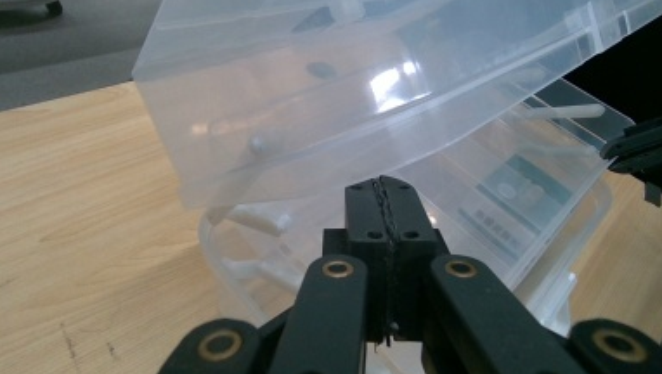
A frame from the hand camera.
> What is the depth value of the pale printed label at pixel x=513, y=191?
0.356 metres.
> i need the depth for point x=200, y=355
0.054 metres.
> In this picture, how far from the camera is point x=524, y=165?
0.364 metres.
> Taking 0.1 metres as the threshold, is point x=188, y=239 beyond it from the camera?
Yes.
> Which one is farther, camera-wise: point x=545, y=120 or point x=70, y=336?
Point x=545, y=120.
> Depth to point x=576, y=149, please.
0.329 metres.
